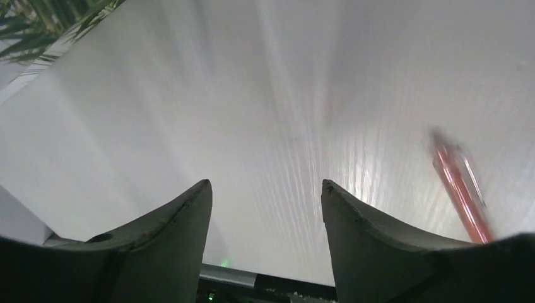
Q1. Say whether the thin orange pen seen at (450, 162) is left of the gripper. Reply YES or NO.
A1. NO

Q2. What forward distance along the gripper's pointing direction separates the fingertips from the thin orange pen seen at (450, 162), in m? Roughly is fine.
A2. 0.01 m

